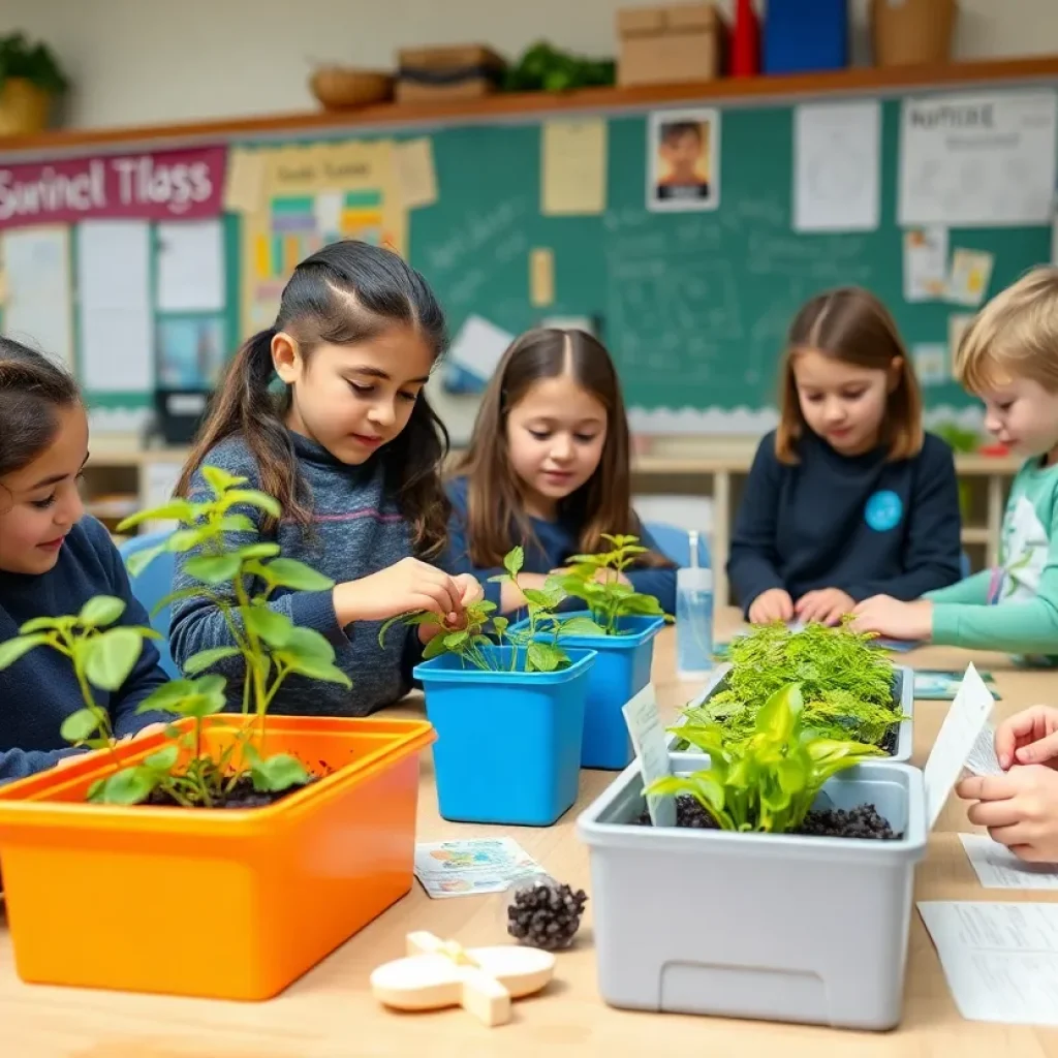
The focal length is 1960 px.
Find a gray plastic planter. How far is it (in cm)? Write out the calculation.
Position in the image: (757, 909)
Edges: (592, 906), (910, 909)
Size in pixels = √((910 - 592)² + (909 - 906)²) = 318 px
True size ≈ 19.5 cm
Depth = focal length × true size / size in pixels = 1960 × 19.5 / 318 = 120.2 cm
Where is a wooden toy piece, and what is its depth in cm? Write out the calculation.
Position in the image: (460, 977)
Edges: (371, 977), (554, 973)
Size in pixels = √((554 - 371)² + (977 - 973)²) = 183 px
True size ≈ 11.5 cm
Depth = focal length × true size / size in pixels = 1960 × 11.5 / 183 = 123.2 cm
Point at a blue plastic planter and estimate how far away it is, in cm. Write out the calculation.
Position in the image: (505, 738)
Edges: (495, 647), (515, 825)
Size in pixels = √((515 - 495)² + (825 - 647)²) = 179 px
True size ≈ 14.1 cm
Depth = focal length × true size / size in pixels = 1960 × 14.1 / 179 = 154.4 cm
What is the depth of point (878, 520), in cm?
279.5
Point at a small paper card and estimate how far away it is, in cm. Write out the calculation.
Position in the image: (957, 742)
Edges: (927, 822), (975, 670)
Size in pixels = √((975 - 927)² + (822 - 670)²) = 159 px
True size ≈ 11.2 cm
Depth = focal length × true size / size in pixels = 1960 × 11.2 / 159 = 138.1 cm
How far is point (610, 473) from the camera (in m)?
2.533
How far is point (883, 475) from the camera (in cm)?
279.7
